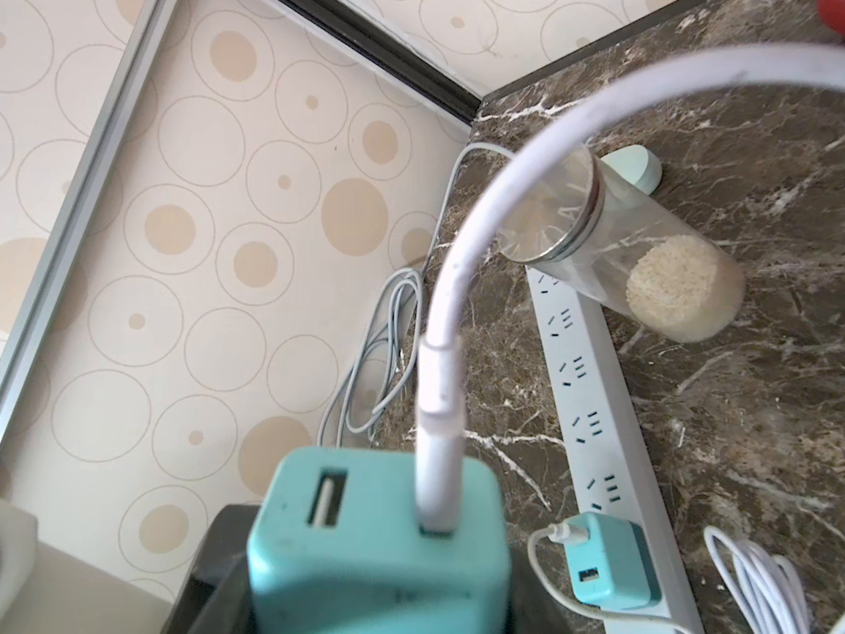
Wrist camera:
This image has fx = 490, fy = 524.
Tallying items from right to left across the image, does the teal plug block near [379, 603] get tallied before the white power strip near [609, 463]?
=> no
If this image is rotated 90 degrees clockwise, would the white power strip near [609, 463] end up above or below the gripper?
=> below
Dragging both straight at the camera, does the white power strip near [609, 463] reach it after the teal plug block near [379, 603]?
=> yes
